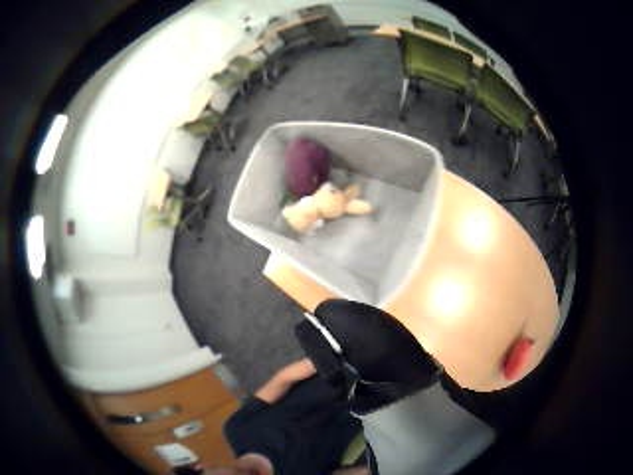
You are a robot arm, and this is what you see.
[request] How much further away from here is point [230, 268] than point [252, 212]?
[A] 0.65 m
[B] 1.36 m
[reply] B
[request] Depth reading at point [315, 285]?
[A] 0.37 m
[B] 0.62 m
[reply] A
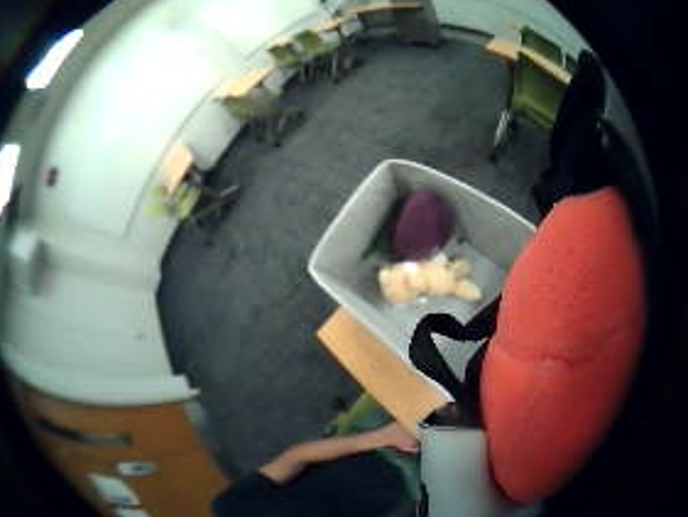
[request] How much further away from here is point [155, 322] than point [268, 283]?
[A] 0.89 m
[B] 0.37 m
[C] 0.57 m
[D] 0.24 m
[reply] B
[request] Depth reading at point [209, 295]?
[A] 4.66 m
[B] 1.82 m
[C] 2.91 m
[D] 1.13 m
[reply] B
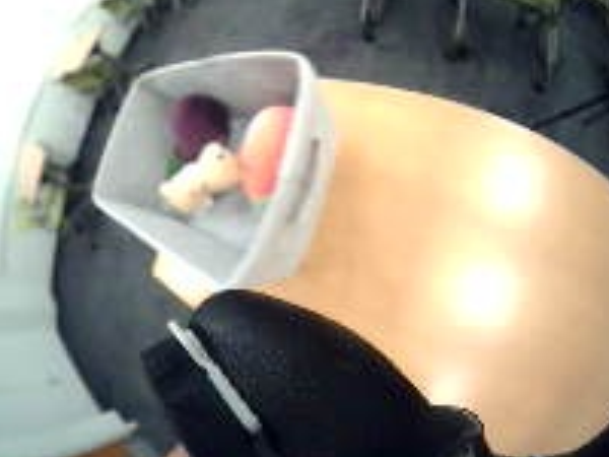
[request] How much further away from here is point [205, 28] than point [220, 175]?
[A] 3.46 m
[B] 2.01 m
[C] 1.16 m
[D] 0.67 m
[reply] C
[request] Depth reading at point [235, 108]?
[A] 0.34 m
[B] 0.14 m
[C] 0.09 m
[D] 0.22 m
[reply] A
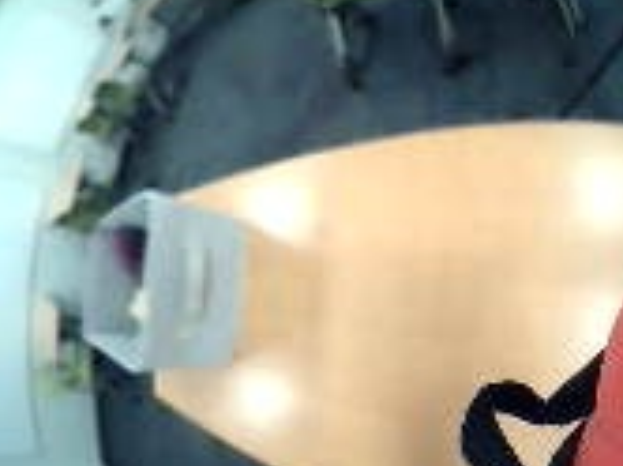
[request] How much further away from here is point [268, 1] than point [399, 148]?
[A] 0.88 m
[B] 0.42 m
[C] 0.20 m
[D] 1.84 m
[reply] D
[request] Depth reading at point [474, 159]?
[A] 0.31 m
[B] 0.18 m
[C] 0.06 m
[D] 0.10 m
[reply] A
